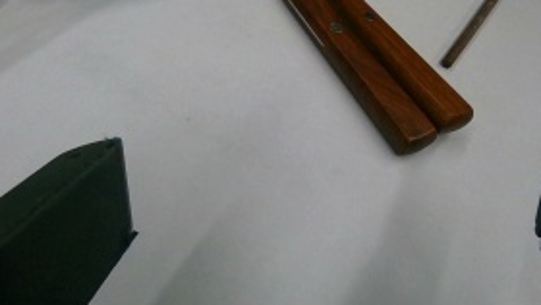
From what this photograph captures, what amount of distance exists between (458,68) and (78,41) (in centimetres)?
16.1

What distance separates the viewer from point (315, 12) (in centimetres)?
17.7

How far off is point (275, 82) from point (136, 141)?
0.057 m

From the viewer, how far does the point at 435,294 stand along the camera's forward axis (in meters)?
0.124

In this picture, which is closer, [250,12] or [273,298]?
[273,298]

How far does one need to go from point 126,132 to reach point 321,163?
6.7 cm

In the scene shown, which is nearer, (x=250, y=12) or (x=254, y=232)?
(x=254, y=232)

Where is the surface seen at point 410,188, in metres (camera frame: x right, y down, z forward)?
(0.049, 0.012, 0.144)

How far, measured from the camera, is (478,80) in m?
0.180

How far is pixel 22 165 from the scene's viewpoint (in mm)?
133

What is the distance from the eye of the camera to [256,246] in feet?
0.417

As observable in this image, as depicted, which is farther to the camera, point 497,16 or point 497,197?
point 497,16

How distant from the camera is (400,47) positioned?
0.165 meters

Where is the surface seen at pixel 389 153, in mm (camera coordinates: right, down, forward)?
(44, 0, 152)

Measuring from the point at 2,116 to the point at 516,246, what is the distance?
175 mm

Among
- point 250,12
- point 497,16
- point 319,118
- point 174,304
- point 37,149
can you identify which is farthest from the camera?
point 497,16

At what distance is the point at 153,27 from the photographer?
17.4 cm

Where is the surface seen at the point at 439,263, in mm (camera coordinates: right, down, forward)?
(53, 35, 130)

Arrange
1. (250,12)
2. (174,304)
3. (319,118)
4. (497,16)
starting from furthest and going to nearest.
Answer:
(497,16) > (250,12) > (319,118) > (174,304)

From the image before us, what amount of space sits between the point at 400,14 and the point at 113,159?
0.557 ft

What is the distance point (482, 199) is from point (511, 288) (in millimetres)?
31

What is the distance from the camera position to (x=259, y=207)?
0.441 ft

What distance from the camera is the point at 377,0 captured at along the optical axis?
204 mm
